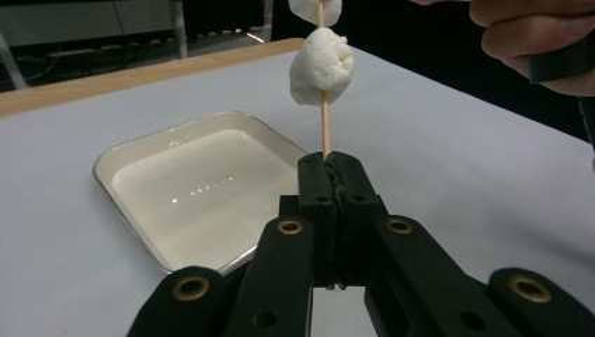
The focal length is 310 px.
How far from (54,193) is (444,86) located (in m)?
0.52

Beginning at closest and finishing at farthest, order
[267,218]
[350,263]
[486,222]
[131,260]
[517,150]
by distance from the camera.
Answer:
1. [350,263]
2. [131,260]
3. [267,218]
4. [486,222]
5. [517,150]

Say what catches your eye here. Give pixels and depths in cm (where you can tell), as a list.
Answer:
- tray [132, 225]: 19.7 cm
- wooden skewer [324, 129]

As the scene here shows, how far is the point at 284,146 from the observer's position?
287 mm

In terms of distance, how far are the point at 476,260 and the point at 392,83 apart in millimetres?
313

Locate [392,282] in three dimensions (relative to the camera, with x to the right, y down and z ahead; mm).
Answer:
(19, 23, 62)

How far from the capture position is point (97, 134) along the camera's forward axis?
0.949 feet

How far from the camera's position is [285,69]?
460 mm

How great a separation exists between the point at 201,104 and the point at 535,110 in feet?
2.29

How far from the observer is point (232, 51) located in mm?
542

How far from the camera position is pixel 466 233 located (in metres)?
0.25

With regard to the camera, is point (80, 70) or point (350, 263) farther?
point (80, 70)

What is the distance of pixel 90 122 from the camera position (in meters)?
0.30

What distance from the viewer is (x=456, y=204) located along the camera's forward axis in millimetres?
276

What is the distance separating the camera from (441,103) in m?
0.44

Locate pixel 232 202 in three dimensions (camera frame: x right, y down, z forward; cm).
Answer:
(-5.2, 2.7, 24.3)

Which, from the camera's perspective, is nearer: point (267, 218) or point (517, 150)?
point (267, 218)

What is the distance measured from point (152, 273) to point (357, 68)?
0.43m
